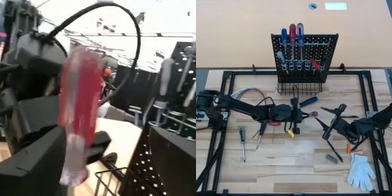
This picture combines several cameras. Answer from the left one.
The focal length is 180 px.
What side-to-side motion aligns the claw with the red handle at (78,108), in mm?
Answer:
left by 19 mm
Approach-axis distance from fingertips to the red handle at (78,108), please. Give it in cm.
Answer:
0.7 cm
